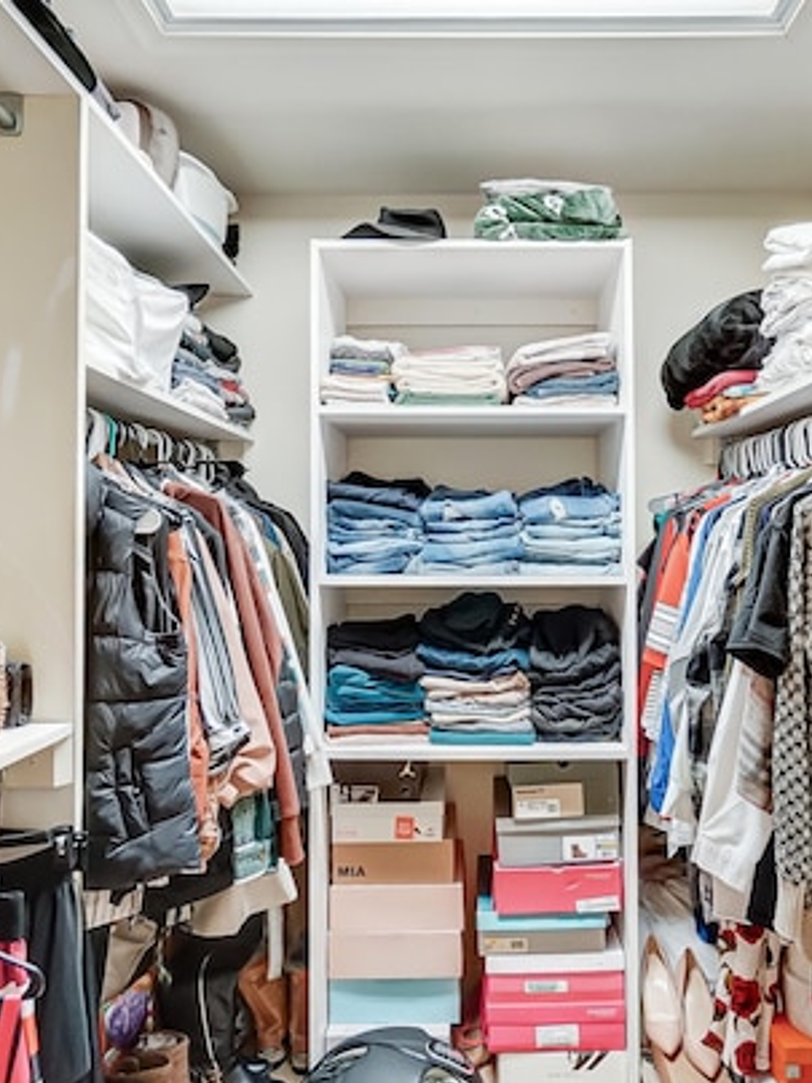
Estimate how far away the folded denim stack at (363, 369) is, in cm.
206.4
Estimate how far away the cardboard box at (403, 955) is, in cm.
200.0
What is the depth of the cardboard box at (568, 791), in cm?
202.9
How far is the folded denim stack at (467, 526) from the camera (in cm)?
206.1
